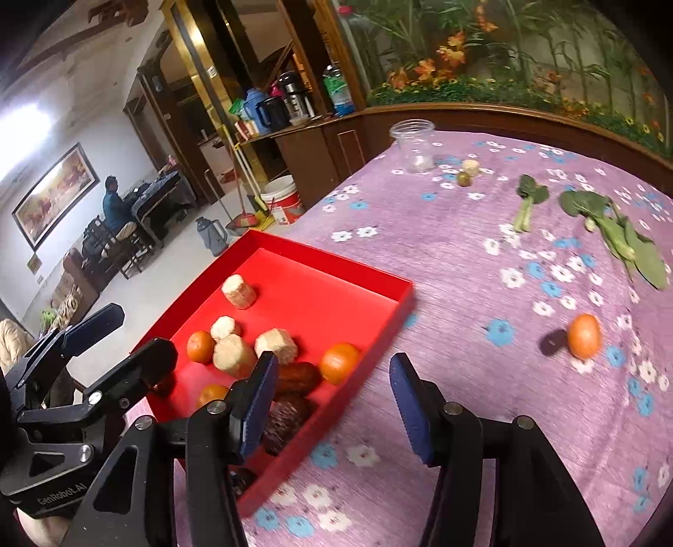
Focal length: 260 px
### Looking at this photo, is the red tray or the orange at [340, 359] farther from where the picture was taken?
The red tray.

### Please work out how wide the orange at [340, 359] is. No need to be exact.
~0.03 meters.

